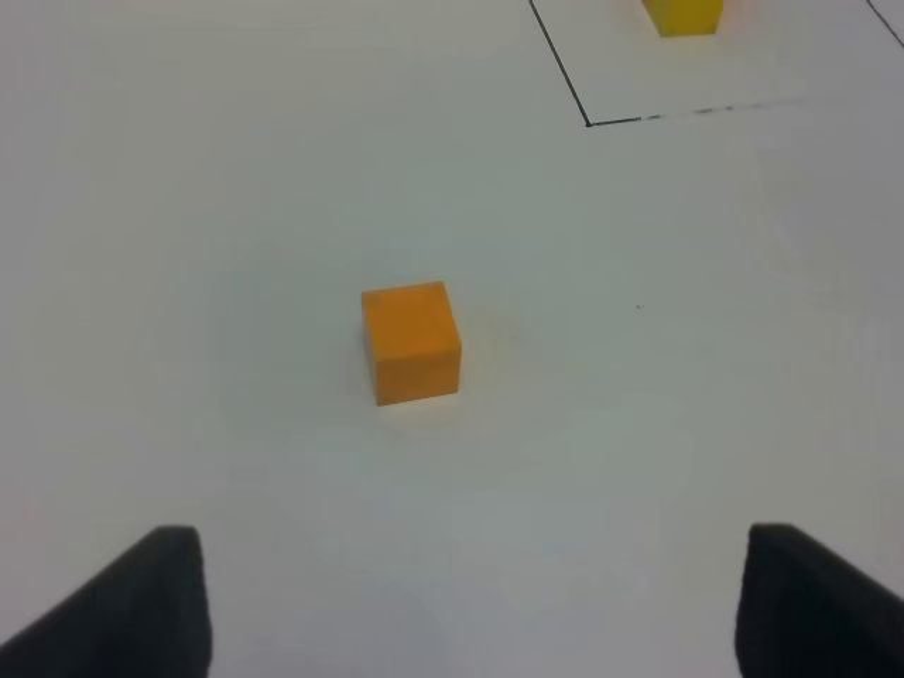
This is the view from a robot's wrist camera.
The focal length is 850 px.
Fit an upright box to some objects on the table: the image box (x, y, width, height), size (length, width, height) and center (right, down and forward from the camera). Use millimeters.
- orange cube: [362, 282, 100, 123], [41, 40, 38], [-20, 4, 403] mm

